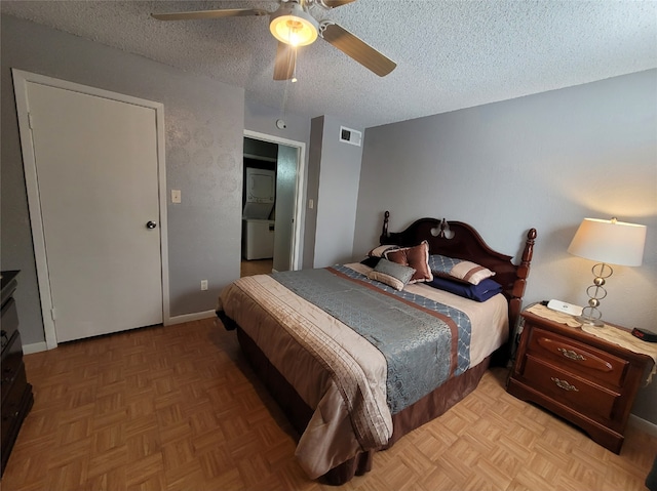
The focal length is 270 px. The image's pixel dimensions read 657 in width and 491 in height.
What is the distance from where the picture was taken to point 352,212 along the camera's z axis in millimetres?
3854

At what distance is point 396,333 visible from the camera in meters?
1.52

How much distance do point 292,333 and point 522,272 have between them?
198 cm

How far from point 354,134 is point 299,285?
236 cm

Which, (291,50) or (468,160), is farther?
(468,160)

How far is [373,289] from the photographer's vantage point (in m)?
2.27

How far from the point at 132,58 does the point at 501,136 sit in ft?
10.2

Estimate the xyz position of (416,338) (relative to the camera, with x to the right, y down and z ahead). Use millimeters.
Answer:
(487, 519, 1509)

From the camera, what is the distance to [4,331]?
4.38 ft

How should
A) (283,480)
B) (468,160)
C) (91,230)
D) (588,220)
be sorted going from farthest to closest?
1. (468,160)
2. (91,230)
3. (588,220)
4. (283,480)

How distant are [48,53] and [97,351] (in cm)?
219

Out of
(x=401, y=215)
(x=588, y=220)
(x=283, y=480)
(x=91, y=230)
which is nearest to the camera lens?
(x=283, y=480)

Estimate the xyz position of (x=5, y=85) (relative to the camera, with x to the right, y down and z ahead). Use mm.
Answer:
(-2107, -1045, 1773)

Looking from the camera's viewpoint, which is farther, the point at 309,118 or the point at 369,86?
the point at 309,118

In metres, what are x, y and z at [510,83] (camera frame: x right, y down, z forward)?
(1.39, -1.24, 2.08)

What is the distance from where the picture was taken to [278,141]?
3.27 meters

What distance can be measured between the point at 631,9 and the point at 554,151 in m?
1.01

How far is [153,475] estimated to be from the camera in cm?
129

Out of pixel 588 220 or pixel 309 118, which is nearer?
pixel 588 220

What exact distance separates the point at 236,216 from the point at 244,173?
264 centimetres

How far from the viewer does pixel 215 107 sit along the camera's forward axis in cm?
251

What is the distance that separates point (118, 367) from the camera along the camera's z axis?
2.02m

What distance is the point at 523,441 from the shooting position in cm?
163
